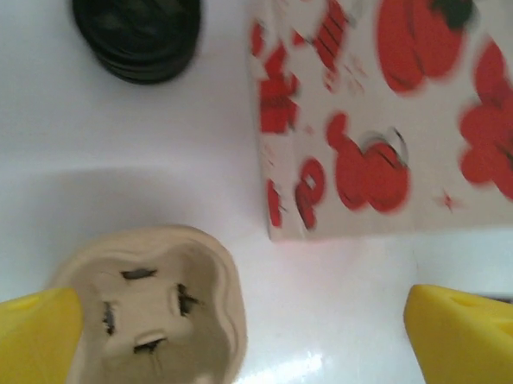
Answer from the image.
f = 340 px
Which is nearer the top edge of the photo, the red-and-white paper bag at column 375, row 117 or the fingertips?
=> The red-and-white paper bag at column 375, row 117
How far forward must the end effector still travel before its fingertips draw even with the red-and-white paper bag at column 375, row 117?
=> 9.9 centimeters
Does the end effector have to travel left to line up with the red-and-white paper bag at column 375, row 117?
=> No
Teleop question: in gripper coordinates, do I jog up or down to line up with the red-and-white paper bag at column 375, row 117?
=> Up
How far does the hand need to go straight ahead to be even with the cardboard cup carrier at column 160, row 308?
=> 9.5 centimeters
